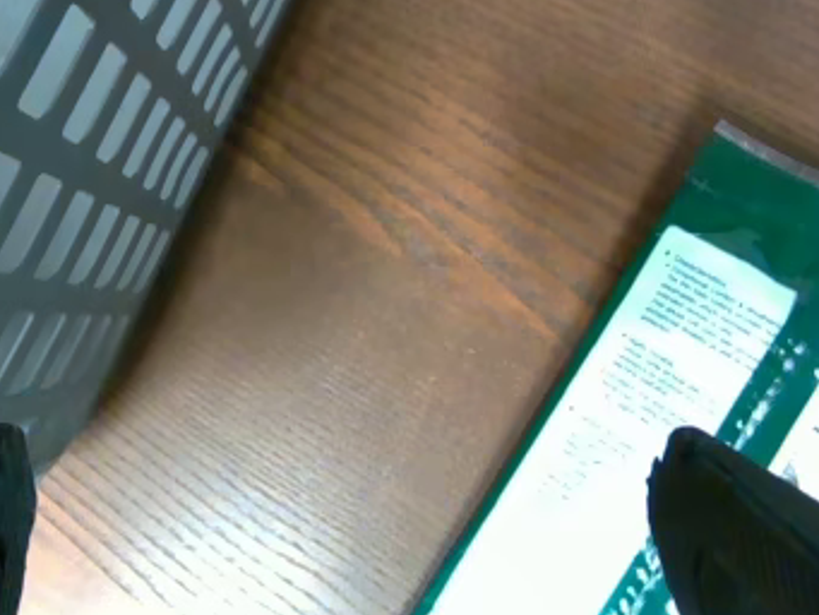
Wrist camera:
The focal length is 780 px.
does the package fall within 0.5 m of gripper tips
Answer: yep
